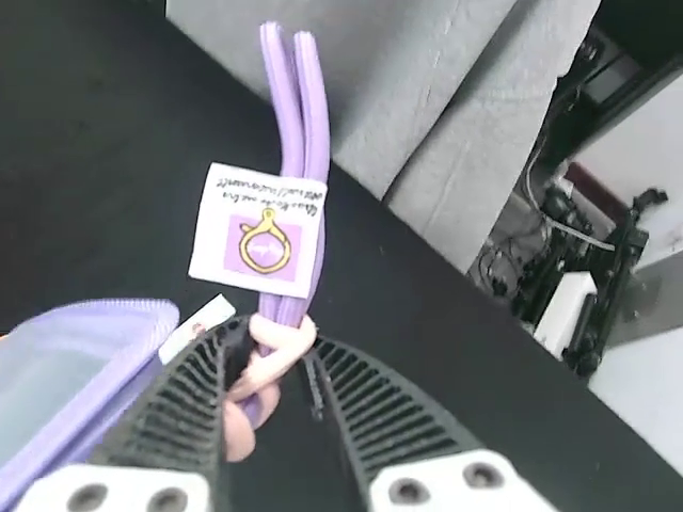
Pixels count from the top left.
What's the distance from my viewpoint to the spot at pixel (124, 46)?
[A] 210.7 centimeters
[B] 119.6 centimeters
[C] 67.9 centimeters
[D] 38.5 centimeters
[D]
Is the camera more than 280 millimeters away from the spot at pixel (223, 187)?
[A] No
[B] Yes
[A]
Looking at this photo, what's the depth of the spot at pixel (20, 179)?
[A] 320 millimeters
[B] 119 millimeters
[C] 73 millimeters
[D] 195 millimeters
[A]
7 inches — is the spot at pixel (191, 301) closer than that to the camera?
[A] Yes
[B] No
[B]
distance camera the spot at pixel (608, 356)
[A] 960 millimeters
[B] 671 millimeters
[B]
